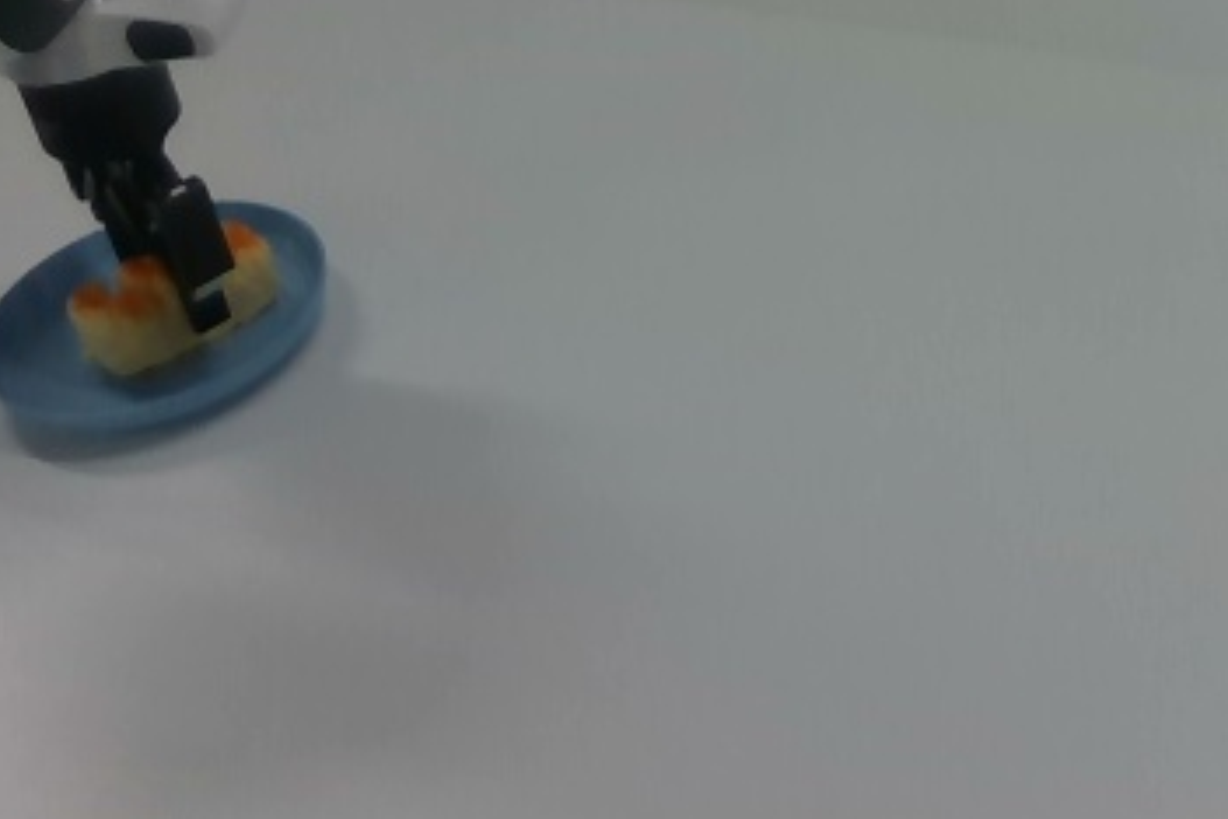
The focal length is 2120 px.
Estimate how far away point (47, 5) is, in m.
0.99
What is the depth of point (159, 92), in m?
1.15
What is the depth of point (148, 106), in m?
1.14
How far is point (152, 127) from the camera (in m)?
1.15
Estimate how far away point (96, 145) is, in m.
1.13
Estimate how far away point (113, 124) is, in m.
1.13
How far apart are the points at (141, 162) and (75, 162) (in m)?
0.03
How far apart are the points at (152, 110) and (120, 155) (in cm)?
2.9
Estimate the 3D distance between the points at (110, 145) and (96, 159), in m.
0.01
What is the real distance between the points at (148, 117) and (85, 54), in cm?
5.9
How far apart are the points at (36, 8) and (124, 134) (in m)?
0.15
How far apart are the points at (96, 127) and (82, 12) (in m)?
0.07
